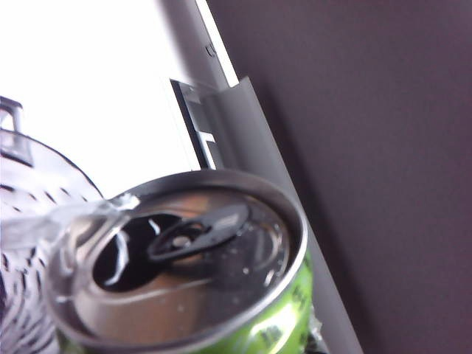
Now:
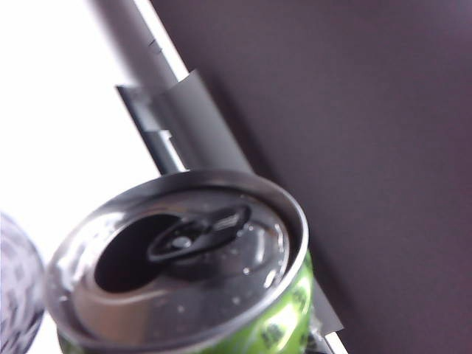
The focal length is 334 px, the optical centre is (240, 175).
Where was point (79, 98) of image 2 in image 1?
[137, 86]
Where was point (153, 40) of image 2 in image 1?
[209, 43]
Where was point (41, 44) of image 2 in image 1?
[110, 30]
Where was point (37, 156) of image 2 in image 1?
[94, 134]
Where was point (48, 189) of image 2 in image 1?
[100, 168]
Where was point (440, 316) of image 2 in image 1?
out of view
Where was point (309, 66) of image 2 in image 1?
[365, 85]
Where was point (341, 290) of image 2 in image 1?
[367, 321]
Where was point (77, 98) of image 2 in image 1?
[135, 86]
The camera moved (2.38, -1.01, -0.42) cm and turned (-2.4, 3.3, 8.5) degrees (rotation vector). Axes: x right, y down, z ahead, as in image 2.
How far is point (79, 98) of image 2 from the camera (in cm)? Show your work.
Match in image 1: (137, 86)
Lens distortion: small
With the camera's turn undone = (137, 86) rotated by (2.4, -3.3, -8.5) degrees = (101, 87)
Shift in x = 101 - 79 = 22 px
Pixels from centre = 101 - 240 = -139 px
Depth = (focal length * move right - pixels from centre * move ahead) / shift = (334 * 2.38 - (-139) * (-0.42)) / 22 = (794.92 - 58.38) / 22 = 736.54 / 22 = 33.5 cm
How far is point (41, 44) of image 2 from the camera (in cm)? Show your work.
Match in image 1: (110, 30)
Lens distortion: small
With the camera's turn undone = (110, 30) rotated by (2.4, -3.3, -8.5) degrees = (62, 32)
Shift in x = 62 - 41 = 21 px
Pixels from centre = 62 - 240 = -178 px
Depth = (focal length * move right - pixels from centre * move ahead) / shift = (334 * 2.38 - (-178) * (-0.42)) / 21 = (794.92 - 74.76) / 21 = 720.16 / 21 = 34.3 cm
